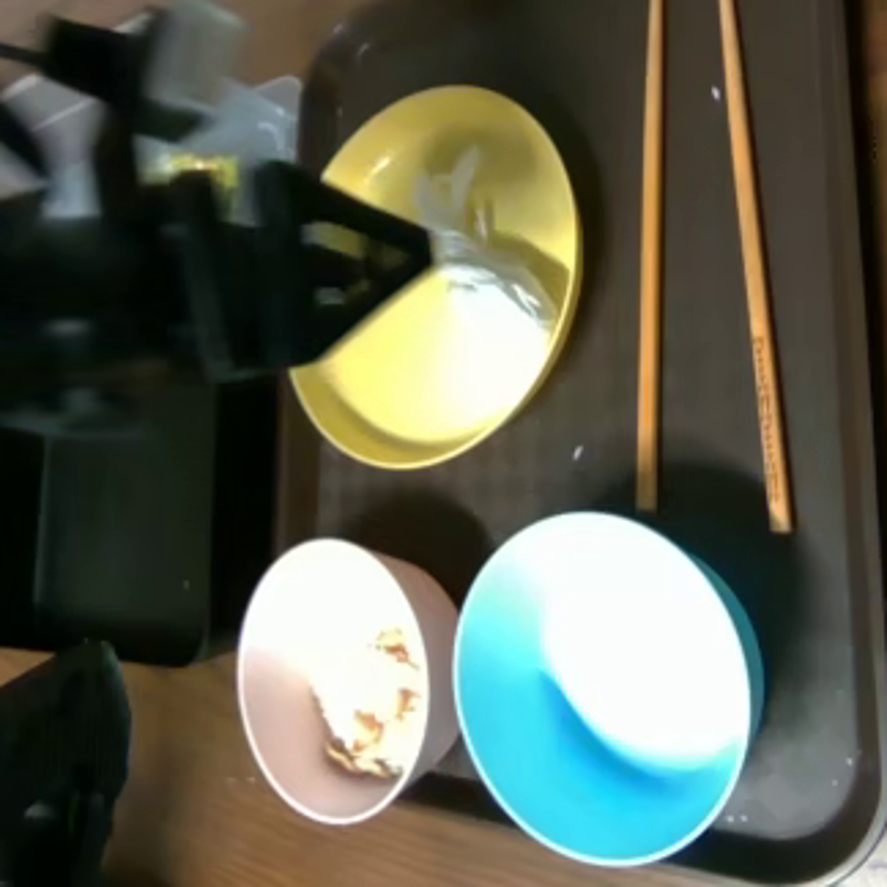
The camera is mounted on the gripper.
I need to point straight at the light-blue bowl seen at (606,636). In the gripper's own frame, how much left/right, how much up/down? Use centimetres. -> Right by 4 centimeters and down by 17 centimeters.
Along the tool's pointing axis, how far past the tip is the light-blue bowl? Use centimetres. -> 21 centimeters.
